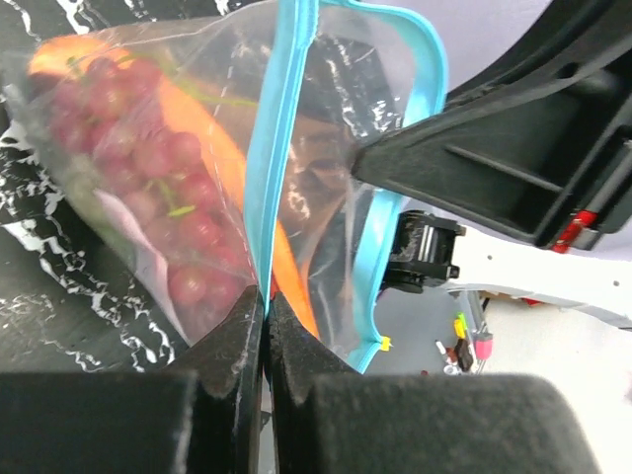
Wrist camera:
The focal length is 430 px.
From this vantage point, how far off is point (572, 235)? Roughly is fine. Around 18 centimetres.
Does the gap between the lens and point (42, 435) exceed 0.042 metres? No.
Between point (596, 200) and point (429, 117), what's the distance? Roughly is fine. Around 7 centimetres.
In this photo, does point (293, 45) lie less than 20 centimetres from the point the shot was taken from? Yes.
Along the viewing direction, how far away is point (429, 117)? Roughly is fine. Around 17 centimetres.
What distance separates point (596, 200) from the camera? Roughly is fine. Around 18 centimetres.
